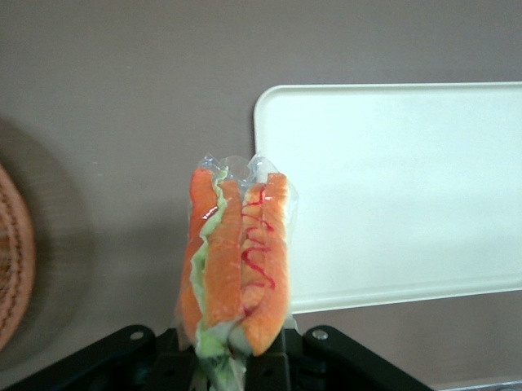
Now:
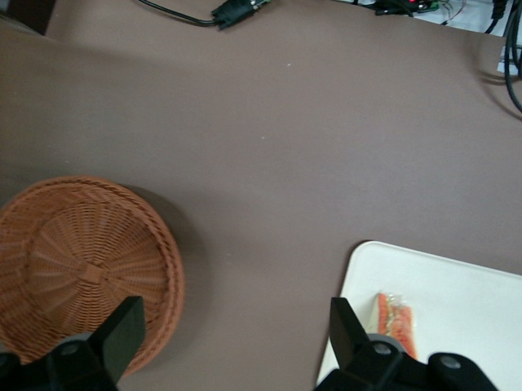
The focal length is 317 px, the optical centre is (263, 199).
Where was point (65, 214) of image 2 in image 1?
out of view
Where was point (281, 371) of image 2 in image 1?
hidden
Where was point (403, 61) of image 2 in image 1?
out of view
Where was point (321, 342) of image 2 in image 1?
hidden
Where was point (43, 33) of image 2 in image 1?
out of view
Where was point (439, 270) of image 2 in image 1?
[364, 105]
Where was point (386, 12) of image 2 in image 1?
out of view
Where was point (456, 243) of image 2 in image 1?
[374, 67]
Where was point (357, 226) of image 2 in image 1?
[250, 79]
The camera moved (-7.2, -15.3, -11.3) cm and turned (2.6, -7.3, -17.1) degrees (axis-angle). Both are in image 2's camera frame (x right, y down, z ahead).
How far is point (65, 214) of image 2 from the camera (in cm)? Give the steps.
In image 1: out of view, so can't triangulate
Depth by eye ≈ 47.1 cm
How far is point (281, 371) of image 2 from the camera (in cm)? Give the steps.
In image 1: hidden, so can't triangulate
Depth by eye ≈ 49.0 cm
